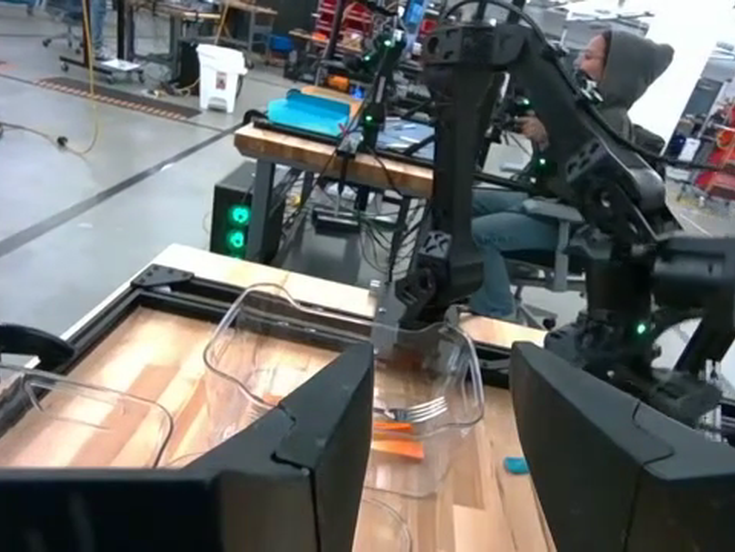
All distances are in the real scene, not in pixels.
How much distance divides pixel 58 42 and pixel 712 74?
6.77 m

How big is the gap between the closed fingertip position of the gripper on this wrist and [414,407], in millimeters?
474

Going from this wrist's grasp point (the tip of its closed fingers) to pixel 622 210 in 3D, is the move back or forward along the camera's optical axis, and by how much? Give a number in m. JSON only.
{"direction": "forward", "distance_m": 0.303}

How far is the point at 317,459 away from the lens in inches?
2.36

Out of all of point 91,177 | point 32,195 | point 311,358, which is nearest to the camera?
point 311,358

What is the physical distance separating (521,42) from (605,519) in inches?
19.84

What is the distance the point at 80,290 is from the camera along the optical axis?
2183 millimetres

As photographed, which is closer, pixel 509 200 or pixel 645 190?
pixel 645 190

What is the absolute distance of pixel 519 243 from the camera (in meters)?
2.01

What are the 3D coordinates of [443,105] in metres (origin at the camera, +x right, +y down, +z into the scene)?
(0.087, -0.195, 0.562)

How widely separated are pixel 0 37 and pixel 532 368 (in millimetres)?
6881

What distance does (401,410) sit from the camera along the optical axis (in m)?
0.56

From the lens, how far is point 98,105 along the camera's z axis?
15.145ft

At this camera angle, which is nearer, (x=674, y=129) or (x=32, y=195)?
(x=32, y=195)

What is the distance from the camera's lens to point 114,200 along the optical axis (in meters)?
3.01

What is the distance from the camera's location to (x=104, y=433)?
18.52 inches

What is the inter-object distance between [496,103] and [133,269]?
2.22 meters

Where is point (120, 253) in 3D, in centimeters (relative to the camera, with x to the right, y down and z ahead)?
(-119.8, -10.8, 249.2)

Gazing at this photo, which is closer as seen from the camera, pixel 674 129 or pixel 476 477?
pixel 476 477

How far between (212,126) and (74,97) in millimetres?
1177

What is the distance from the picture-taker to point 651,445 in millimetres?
60

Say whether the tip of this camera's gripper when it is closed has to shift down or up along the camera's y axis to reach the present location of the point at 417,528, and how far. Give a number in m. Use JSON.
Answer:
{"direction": "down", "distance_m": 0.206}

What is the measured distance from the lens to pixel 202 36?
17.246 feet

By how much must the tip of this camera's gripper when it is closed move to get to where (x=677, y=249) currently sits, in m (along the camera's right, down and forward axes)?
(0.242, -0.042, 0.288)

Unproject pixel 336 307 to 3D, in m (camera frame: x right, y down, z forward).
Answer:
(-0.044, 0.046, 0.727)

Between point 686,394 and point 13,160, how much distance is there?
382.1 centimetres

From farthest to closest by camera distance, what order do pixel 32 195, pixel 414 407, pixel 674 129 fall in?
pixel 674 129 > pixel 32 195 > pixel 414 407
